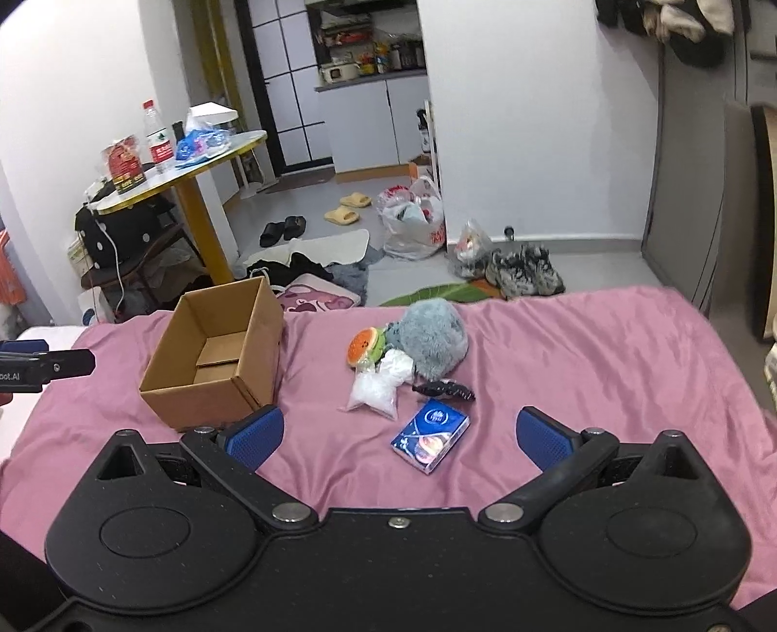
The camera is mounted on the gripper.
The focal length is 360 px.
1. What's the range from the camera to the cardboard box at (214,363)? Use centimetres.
about 50.6cm
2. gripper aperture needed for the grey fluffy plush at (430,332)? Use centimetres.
about 9.0cm
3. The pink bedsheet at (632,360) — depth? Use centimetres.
about 39.0cm
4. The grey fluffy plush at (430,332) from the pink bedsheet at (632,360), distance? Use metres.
about 0.264m
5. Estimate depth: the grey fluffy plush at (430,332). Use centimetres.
about 41.7cm
